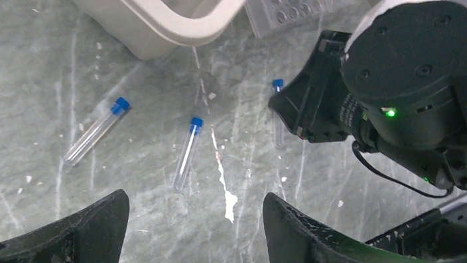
Input: For this frame, decide whether the end effector is aligned with the beige bin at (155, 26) to within 3 centimetres. (yes/no)
Output: No
Input: From the wrist camera view, is the test tube at (107, 121) on the gripper's left side? (yes/no)
Output: Yes
Input: So how far away from us is the beige bin in this picture?
Output: Roughly 16.5 centimetres
Input: Would a 6 centimetres advance of the TCP along its approach vector fall short of the test tube at (107, 121)? (yes/no)
Output: Yes
